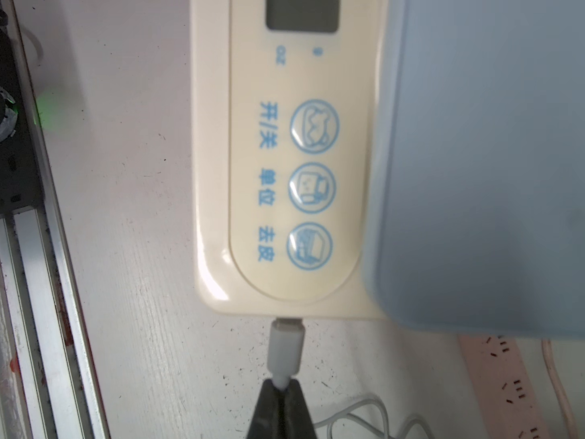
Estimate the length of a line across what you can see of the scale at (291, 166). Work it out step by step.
Actual span ~ 4.9 cm
Opposite edges: (193, 157), (369, 159)
Apparent span = sqrt((369 - 193)**2 + (159 - 157)**2) = 176 px
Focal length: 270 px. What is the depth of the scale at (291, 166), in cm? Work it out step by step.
Distance from the camera = focal length * actual span / apparent span = 270 * 4.9 / 176 = 7.5 cm
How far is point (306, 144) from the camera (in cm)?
7.4
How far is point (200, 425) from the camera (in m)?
0.26
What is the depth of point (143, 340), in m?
0.27
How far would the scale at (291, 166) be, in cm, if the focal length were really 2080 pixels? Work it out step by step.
Distance from the camera = focal length * actual span / apparent span = 2080 * 4.9 / 176 = 57.9 cm
